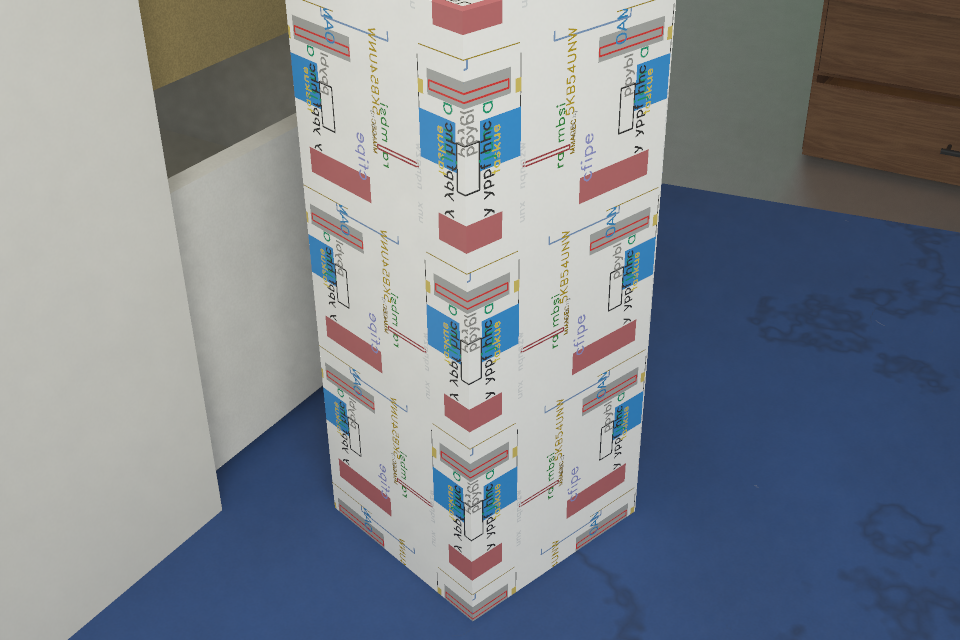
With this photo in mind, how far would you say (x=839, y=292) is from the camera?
1.674ft

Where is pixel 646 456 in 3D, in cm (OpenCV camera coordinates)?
(5.9, 4.8, 41.6)

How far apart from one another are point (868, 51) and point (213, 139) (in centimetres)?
185.5

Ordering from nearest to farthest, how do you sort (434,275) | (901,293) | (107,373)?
(434,275)
(107,373)
(901,293)

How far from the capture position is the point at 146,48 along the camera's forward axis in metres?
0.323

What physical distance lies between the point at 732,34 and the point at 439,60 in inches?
113.58

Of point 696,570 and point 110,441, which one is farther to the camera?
point 696,570

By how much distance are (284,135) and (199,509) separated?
125 millimetres

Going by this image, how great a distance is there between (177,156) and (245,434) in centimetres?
25.4

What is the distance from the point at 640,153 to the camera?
12.37 inches

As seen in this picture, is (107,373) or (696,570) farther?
(696,570)

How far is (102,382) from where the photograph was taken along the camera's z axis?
1.079 ft

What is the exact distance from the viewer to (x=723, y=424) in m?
0.431

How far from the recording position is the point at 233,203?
372mm

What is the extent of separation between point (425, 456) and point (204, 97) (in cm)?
35.1

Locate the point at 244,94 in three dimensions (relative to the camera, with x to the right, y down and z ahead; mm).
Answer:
(-121, -116, 603)

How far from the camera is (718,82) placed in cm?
270.6

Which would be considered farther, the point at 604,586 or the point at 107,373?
the point at 604,586

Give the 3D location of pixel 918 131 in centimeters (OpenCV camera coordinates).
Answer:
(82.3, -35.4, 220.0)

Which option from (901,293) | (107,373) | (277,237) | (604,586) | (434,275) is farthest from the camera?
(901,293)

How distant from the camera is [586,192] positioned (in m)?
0.305

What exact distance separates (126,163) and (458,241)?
0.097m

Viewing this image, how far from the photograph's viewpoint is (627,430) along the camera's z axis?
0.366 meters
